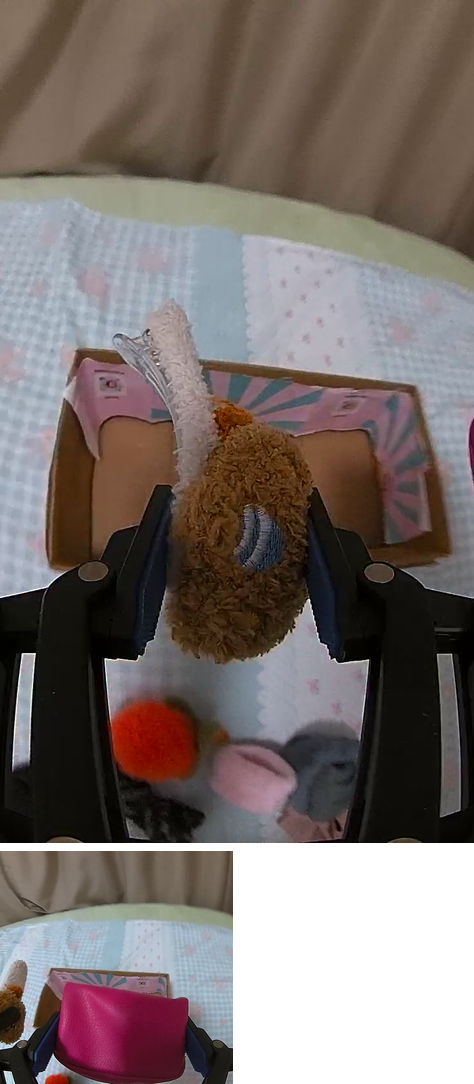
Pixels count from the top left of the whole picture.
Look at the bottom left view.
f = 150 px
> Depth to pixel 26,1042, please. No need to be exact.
It's roughly 7 centimeters from the lens.
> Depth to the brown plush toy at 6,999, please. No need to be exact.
It's roughly 14 centimeters from the lens.
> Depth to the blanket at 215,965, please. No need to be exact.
It's roughly 40 centimeters from the lens.
